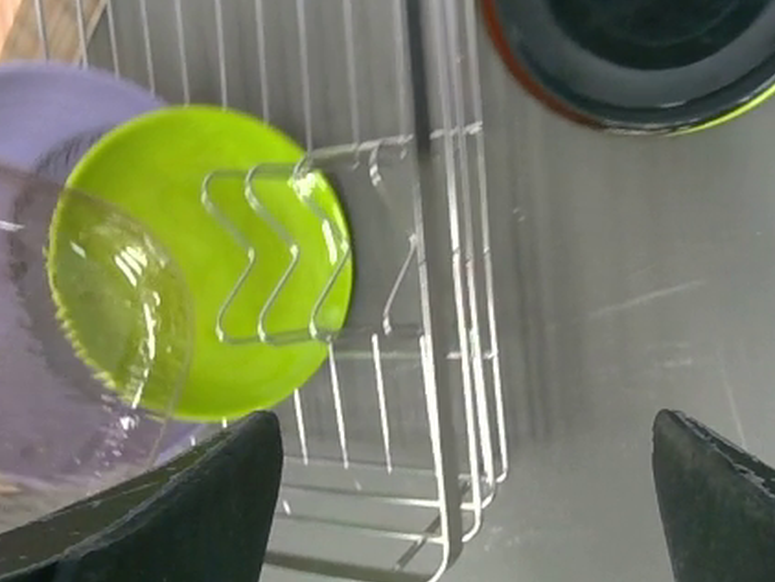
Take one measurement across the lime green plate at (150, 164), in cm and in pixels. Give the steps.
Physical span ≈ 14.9 cm
Edge pixels: (165, 109), (294, 389)
Apparent span = sqrt((294 - 165)^2 + (389 - 109)^2) = 308 px
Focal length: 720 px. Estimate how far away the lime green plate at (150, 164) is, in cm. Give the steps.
Distance = focal length * physical span / apparent span = 720 * 14.9 / 308 = 34.8 cm
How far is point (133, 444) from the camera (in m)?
0.352
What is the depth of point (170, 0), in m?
0.450
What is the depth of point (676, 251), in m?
0.332
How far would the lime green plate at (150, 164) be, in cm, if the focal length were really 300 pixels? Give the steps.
Distance = focal length * physical span / apparent span = 300 * 14.9 / 308 = 14.5 cm
